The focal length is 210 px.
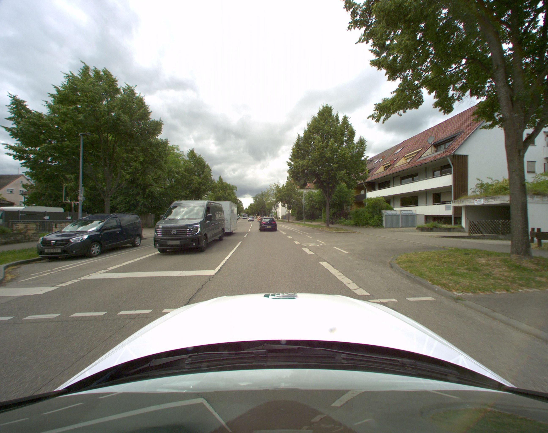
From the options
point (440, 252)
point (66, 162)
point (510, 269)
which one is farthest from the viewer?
point (66, 162)

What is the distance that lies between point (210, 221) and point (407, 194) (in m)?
26.5

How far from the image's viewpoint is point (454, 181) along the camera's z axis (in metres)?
19.0

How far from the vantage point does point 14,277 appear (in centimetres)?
564

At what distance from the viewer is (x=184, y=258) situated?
783 cm

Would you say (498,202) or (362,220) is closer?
(498,202)

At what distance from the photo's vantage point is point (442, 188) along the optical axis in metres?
21.2

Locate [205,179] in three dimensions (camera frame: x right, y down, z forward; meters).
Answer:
(-11.08, -5.35, 31.23)

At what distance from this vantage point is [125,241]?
1013 centimetres

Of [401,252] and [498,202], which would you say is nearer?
[401,252]

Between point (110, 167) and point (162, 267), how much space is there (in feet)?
37.4

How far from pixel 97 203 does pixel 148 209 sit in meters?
7.22

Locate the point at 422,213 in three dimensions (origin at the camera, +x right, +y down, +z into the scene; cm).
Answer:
(1593, -19, 2264)

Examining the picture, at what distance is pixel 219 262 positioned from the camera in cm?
699

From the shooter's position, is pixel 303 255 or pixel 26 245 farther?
pixel 26 245

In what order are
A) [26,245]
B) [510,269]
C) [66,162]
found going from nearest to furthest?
[510,269]
[26,245]
[66,162]

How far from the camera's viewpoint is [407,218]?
1922 cm

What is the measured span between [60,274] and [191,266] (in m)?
3.62

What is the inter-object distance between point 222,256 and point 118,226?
5.95 metres

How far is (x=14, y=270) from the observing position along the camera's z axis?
6.50 metres

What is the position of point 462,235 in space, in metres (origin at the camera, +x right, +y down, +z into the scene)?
(12.06, 1.32, 13.43)

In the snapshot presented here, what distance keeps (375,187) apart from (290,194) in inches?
684

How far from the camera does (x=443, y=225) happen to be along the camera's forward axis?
66.3 ft
